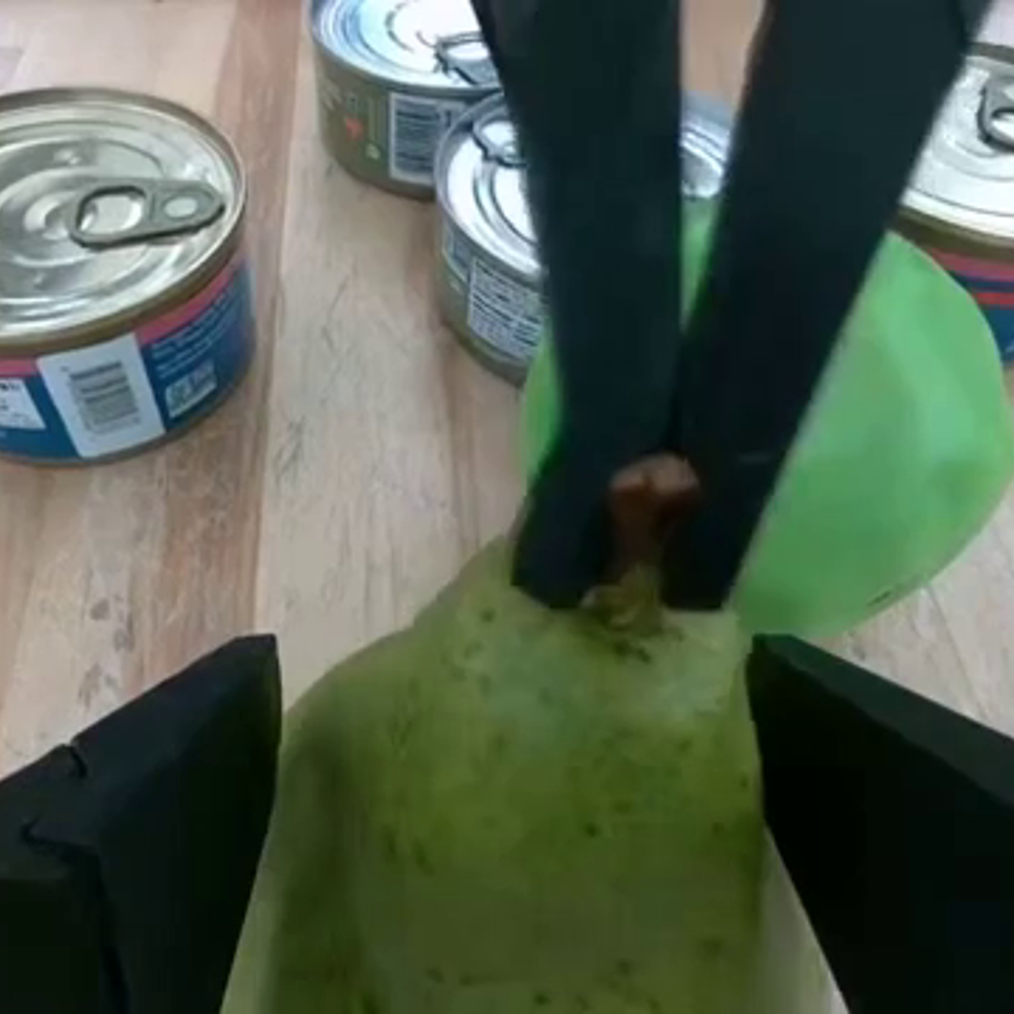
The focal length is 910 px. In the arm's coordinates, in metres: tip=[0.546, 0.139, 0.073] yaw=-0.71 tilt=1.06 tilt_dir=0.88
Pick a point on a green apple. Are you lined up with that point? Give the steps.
Green apple: at (897, 423)
Going straight down, the gripper lands at: (505, 662)
Gap right in the picture ≈ 0.058 m
Gap up in the picture ≈ 0.038 m
Picture right, in the arm's axes = (cos(yaw), sin(yaw)) = (cos(-0.71), sin(-0.71)) = (0.758, -0.652)
Picture up, in the arm's axes = (-sin(yaw), cos(yaw)) = (0.652, 0.758)
Move = gap right × picture right + gap up × picture up = 0.058 × (0.758, -0.652) + 0.038 × (0.652, 0.758) = (0.069, -0.009) m
Goal = tip + move = (0.546, 0.139) + (0.069, -0.009) = (0.615, 0.130) m
Distance to move = √(0.069² + (-0.009)²) = 0.070 m
Lined up (within 0.02 m)? 0.070 ≥ 0.02, so no
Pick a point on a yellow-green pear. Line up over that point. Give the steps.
Yellow-green pear: at (497, 818)
Going straight down, the gripper lands at: (505, 662)
Gap right in the picture ≈ -0.003 m
Gap up in the picture ≈ -0.024 m
Picture right, in the arm's axes = (cos(yaw), sin(yaw)) = (cos(-0.71), sin(-0.71)) = (0.758, -0.652)
Picture up, in the arm's axes = (-sin(yaw), cos(yaw)) = (0.652, 0.758)
Move = gap right × picture right + gap up × picture up = -0.003 × (0.758, -0.652) + (-0.024) × (0.652, 0.758) = (-0.018, -0.016) m
Goal = tip + move = (0.546, 0.139) + (-0.018, -0.016) = (0.528, 0.123) m
Distance to move = √((-0.018)² + (-0.016)²) = 0.024 m
Lined up to begin with (within 0.02 m)? 0.024 ≥ 0.02, so no
